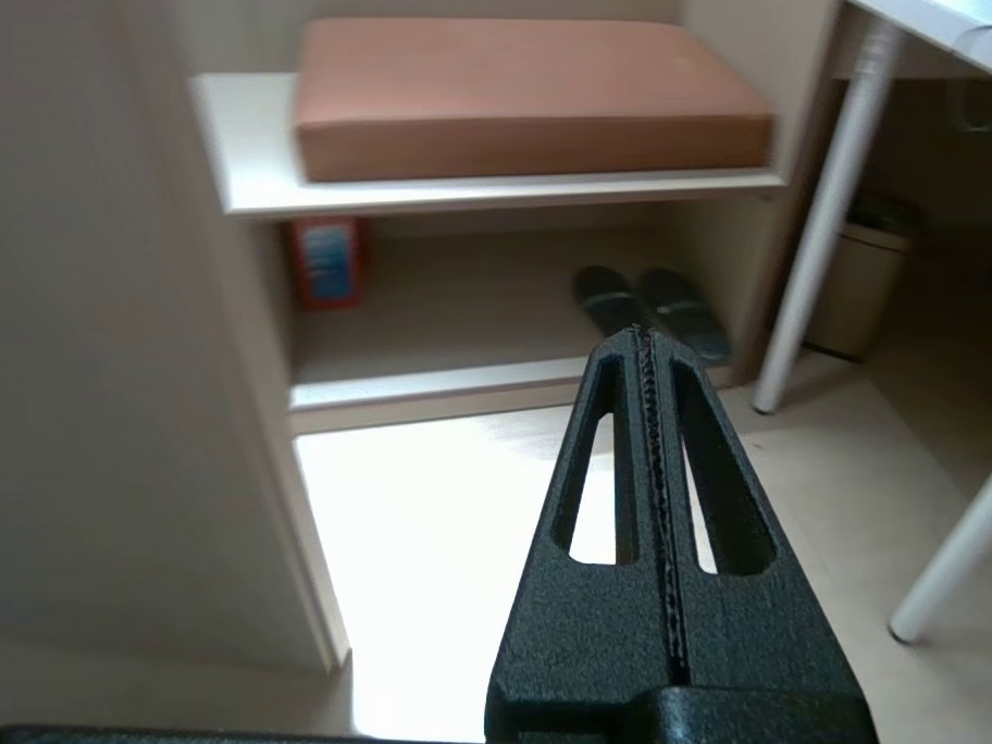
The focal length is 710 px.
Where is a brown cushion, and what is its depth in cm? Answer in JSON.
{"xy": [436, 96], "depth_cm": 98.7}
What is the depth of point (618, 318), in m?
1.337
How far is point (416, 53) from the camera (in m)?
1.094
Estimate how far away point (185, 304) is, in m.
0.522
